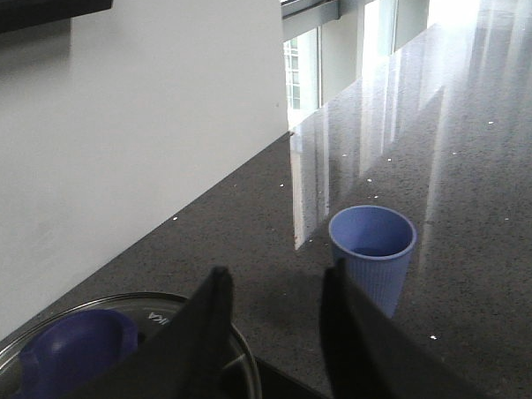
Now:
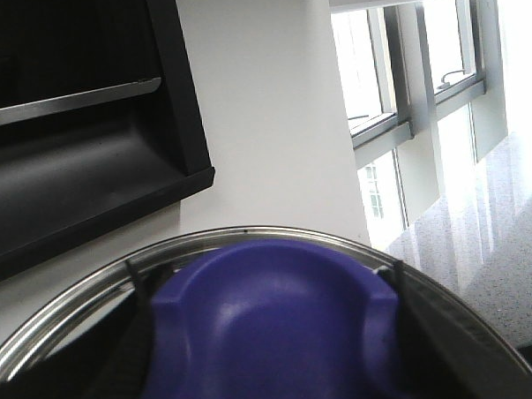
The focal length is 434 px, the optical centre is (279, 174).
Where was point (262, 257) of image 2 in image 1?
moved
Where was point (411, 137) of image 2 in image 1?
[337, 17]
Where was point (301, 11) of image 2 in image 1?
out of view
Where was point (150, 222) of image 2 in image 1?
[29, 47]
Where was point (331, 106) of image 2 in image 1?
out of view
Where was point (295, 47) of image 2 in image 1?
out of view
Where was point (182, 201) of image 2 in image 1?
[72, 27]
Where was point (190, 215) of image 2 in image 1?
[83, 50]
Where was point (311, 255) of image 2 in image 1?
moved
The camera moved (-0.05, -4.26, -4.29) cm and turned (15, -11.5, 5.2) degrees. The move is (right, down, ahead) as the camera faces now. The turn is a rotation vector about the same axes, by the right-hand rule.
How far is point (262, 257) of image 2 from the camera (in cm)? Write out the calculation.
Same point in image 1: it moved, so can't triangulate
Depth by eye: about 11.1 cm
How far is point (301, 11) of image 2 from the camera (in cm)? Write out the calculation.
Same point in image 1: out of view, so can't triangulate
Depth by eye: about 68.6 cm
